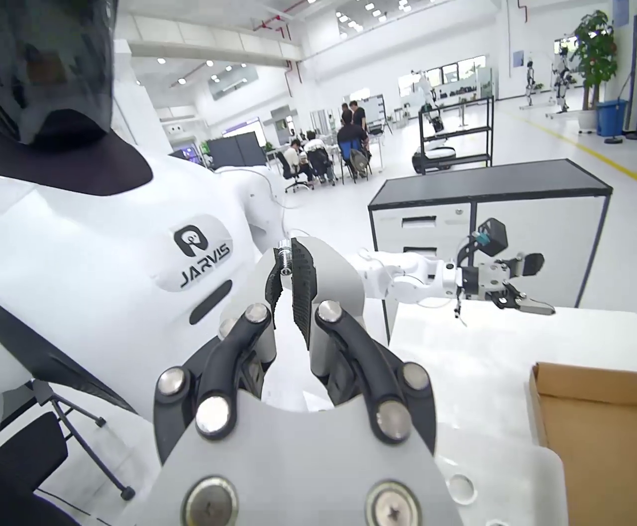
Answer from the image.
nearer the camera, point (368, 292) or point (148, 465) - Point (368, 292)
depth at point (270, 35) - 5.60 m
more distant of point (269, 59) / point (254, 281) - Point (269, 59)
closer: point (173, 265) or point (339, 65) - Point (173, 265)
